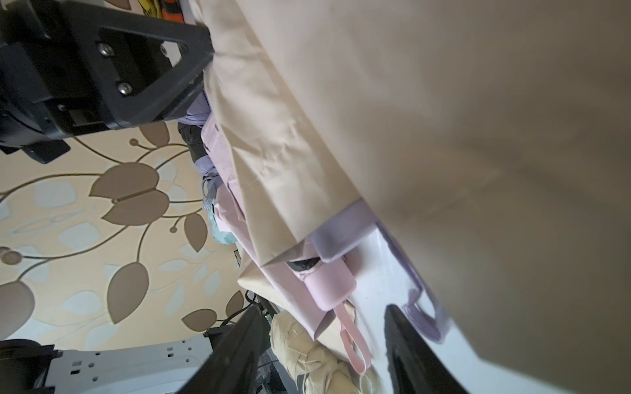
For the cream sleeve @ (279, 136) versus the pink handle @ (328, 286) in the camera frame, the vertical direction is up.
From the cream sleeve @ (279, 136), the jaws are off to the right as seen in the photo.
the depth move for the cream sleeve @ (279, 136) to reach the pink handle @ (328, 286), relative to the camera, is farther
